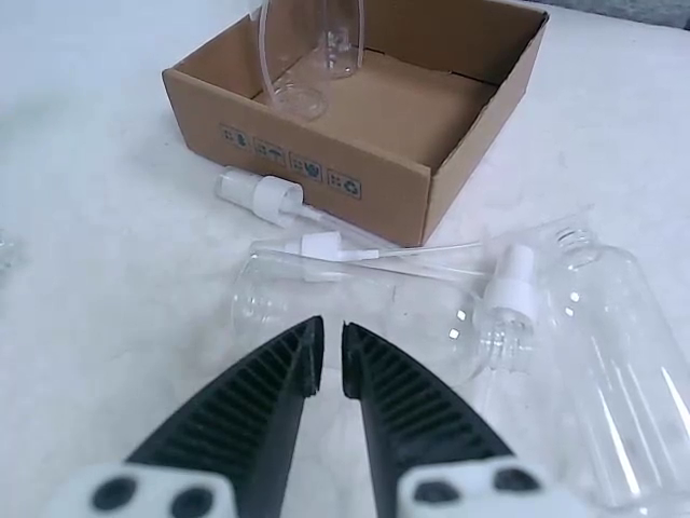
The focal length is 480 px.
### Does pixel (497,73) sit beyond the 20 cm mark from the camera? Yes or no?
Yes

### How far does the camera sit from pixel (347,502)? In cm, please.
17.9

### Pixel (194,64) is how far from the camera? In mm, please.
262

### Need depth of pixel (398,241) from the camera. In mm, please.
241

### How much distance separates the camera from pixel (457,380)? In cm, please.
20.3

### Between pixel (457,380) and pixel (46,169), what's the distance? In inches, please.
10.1

